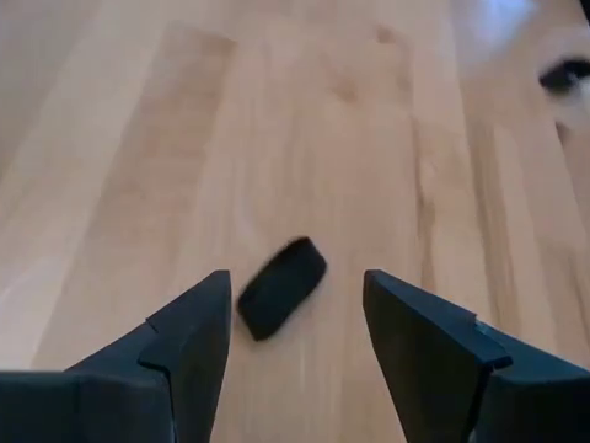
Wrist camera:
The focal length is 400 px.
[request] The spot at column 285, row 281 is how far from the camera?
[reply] About 18.7 centimeters.
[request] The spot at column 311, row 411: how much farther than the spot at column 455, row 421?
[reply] About 12.1 centimeters.
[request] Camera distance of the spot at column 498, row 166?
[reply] About 31.4 centimeters.
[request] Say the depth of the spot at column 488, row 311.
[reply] About 24.9 centimeters.
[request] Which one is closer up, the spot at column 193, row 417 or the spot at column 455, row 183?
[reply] The spot at column 193, row 417.
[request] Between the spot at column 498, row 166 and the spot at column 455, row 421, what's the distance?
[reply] About 28.7 centimeters.
